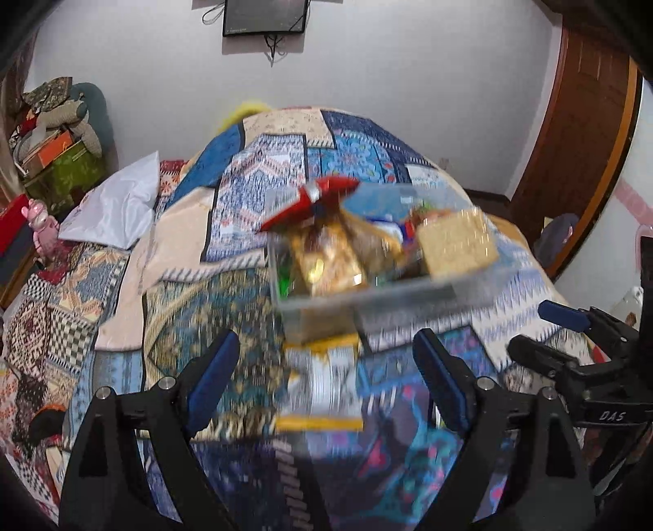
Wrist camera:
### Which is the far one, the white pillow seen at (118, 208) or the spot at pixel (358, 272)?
the white pillow seen at (118, 208)

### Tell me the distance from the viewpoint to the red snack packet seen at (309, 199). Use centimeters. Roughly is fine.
approx. 19 centimeters

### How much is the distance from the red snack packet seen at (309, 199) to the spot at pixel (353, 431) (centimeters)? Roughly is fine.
approx. 19 centimeters

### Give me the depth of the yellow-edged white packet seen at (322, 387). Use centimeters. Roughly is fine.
approx. 17 centimeters

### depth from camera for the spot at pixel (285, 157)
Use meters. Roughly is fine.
approx. 0.47 meters

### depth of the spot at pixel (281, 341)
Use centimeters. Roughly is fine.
approx. 22 centimeters

